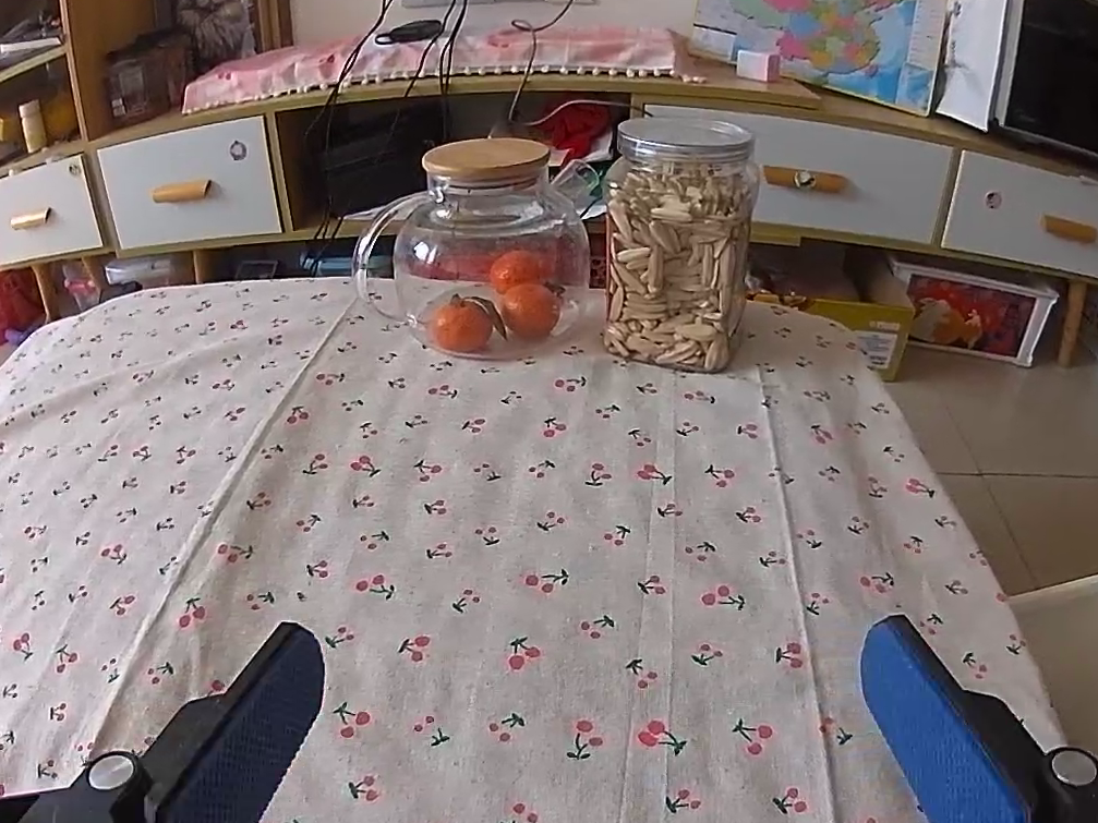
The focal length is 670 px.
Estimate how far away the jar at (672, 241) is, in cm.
39.9
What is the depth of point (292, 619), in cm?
27.3
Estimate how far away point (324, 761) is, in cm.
22.1
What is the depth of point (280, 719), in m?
0.09
